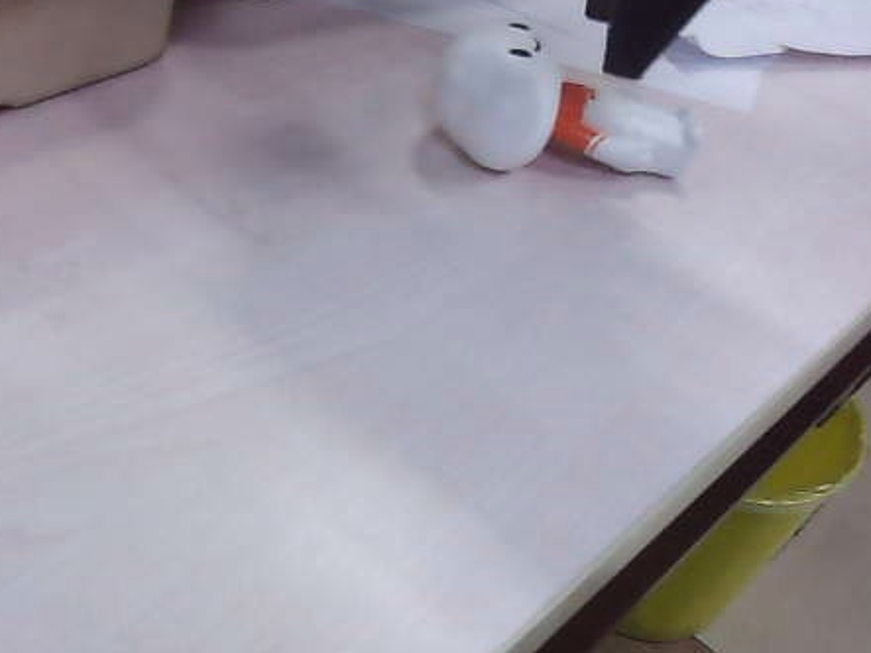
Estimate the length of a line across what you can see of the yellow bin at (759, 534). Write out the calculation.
Physical span ~ 31.3 cm
Opposite edges: (648, 640), (865, 420)
Span in the image = sqrt((865 - 648)**2 + (640 - 420)**2) = 309 px
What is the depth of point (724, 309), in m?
0.259
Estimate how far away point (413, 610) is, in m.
0.189
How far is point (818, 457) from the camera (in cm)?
84.4
